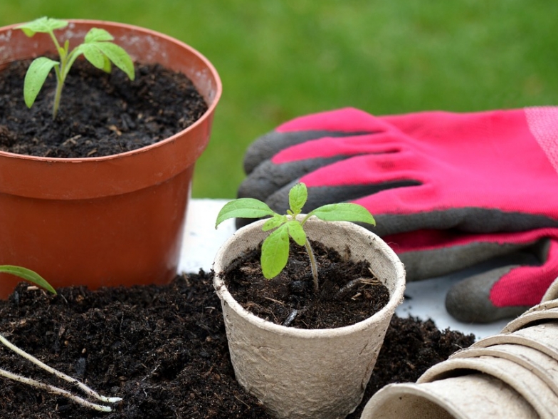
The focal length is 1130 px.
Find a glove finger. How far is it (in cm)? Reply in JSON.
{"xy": [457, 252], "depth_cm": 50.4}
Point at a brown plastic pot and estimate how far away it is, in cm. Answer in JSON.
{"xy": [68, 192], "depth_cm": 45.7}
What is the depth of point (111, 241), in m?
0.481
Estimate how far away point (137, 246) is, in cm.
48.9
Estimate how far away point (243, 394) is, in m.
0.441
